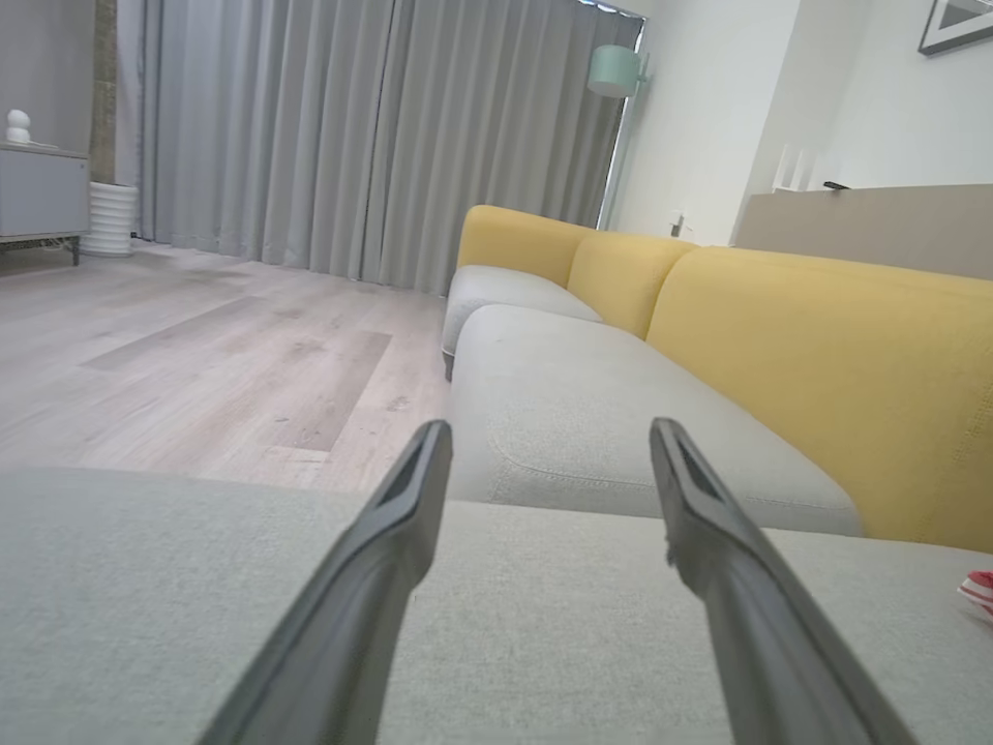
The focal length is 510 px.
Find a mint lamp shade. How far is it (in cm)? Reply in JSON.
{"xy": [615, 66], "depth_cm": 280.6}
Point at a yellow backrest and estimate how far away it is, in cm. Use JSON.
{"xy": [868, 374], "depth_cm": 79.5}
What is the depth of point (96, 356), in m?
1.378
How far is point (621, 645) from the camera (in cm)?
28.3
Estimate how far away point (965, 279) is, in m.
0.748
